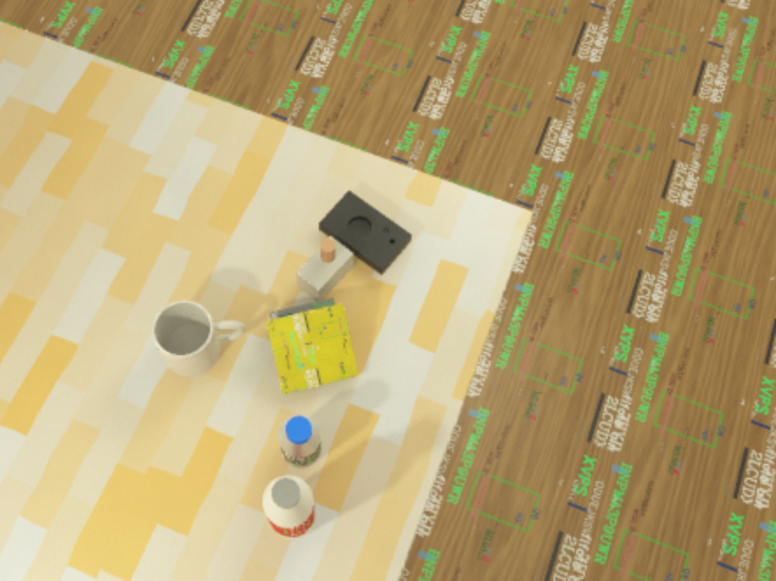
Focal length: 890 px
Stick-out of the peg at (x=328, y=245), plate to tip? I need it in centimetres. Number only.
3.3

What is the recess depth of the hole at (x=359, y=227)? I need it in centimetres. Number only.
0.9

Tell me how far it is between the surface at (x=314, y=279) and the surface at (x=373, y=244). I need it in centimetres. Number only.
10.1

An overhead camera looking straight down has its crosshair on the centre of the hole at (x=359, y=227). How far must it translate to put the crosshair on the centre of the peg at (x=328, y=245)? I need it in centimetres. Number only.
6.8

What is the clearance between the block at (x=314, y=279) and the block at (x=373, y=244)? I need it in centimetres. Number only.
1.4

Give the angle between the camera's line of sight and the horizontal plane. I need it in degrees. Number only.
67

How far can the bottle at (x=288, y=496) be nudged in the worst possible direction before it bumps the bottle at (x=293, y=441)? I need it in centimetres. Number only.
3.0

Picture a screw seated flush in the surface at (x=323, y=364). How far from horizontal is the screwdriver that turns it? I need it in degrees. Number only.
62

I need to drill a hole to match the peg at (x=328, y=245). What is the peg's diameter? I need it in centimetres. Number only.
1.9

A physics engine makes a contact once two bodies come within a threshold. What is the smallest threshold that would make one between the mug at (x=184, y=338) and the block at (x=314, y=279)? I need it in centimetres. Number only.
9.6

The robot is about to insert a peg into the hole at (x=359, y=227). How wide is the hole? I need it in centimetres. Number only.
3.2

